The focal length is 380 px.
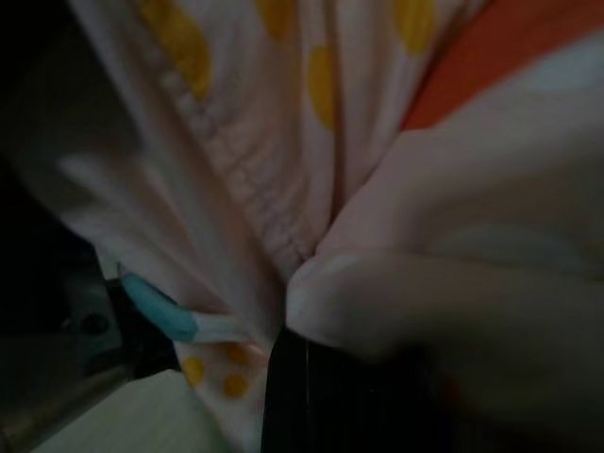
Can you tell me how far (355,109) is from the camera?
70 millimetres

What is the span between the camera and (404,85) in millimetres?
69

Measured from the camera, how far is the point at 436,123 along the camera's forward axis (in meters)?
0.068

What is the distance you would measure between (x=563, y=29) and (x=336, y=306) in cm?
5.9

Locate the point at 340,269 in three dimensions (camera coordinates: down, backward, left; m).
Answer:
(0.008, -0.066, -0.007)

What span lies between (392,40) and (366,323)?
4.9 centimetres

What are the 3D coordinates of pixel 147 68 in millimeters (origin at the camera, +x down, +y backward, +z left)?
(-25, -63, 26)

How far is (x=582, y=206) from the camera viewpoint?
65 mm

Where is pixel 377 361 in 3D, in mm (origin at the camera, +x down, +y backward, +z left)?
(24, -66, -13)

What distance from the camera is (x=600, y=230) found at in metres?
0.064

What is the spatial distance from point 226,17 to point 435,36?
3.5 centimetres

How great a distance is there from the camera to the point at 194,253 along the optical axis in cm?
8.0

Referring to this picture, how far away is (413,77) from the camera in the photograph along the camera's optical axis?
6.9 centimetres

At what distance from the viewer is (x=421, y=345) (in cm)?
6.6

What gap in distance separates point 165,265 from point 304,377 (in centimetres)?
4.2

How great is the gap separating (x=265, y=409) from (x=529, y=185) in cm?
5.9

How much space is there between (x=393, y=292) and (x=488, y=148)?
0.030m

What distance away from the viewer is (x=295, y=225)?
0.076m
